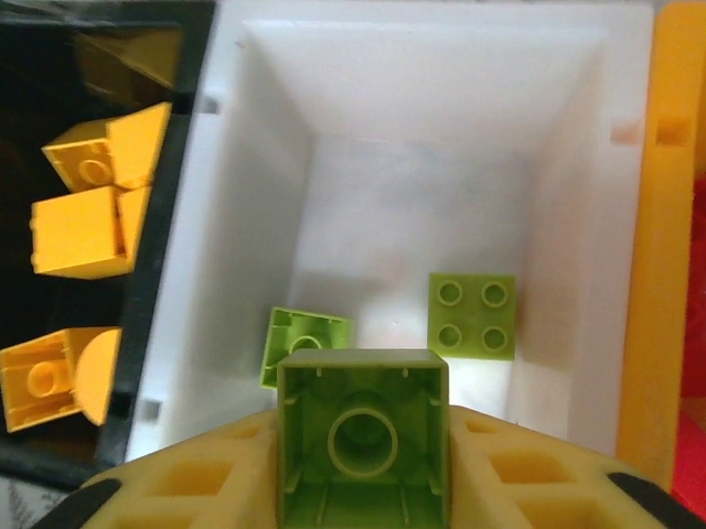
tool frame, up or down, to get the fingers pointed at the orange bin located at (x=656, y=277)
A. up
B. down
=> A.
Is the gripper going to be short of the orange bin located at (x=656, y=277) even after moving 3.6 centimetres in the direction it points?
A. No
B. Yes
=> A.
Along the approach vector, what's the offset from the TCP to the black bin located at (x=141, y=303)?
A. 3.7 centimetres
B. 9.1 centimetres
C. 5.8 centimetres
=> A.
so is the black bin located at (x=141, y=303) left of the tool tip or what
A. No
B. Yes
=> B.
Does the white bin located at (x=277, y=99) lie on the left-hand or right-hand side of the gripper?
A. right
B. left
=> B.
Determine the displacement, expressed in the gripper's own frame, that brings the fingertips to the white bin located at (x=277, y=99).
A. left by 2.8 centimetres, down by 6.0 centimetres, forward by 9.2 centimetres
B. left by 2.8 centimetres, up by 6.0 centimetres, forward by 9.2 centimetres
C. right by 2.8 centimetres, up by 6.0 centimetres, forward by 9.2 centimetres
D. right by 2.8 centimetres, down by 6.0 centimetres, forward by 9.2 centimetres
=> B.
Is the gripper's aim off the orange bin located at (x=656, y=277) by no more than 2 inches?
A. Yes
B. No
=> B.
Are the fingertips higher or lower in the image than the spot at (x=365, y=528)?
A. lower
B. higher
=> B.
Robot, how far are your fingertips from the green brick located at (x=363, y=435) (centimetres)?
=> 0.8 centimetres.
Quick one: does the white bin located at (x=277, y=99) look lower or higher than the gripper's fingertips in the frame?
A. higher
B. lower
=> A.
